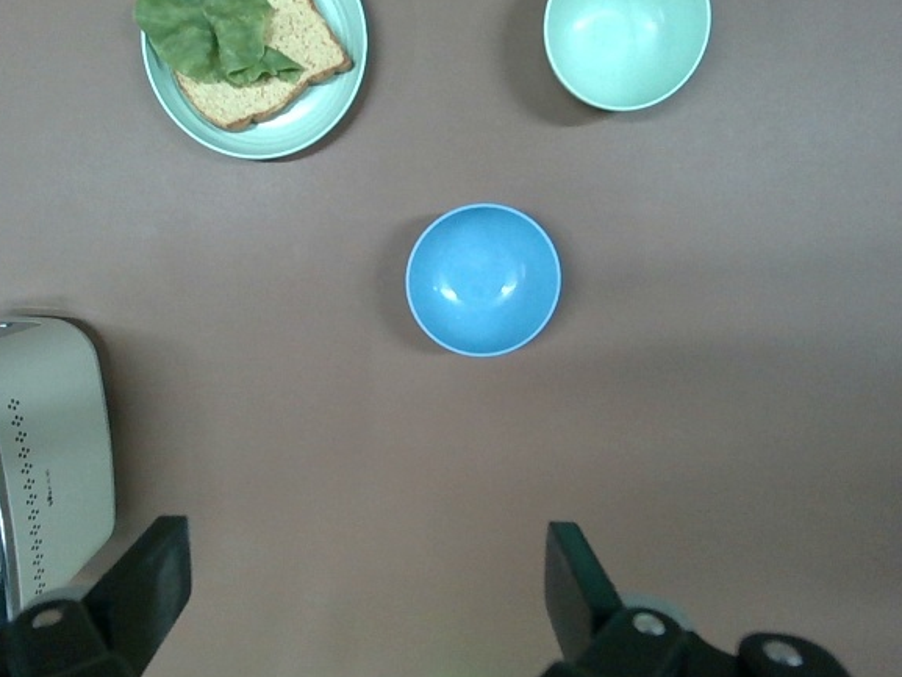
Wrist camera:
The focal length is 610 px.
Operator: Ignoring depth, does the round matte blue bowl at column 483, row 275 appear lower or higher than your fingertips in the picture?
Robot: higher
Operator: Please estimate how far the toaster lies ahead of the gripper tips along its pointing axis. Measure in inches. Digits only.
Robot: 11.3
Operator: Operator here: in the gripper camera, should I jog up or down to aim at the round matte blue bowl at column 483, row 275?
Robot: up
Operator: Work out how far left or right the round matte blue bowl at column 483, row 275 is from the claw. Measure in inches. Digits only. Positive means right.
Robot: +3.3
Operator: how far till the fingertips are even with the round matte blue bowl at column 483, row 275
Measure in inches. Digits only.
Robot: 16.6
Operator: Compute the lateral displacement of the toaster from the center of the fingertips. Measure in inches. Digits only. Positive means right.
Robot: -11.6
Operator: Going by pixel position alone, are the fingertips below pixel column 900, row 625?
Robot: no
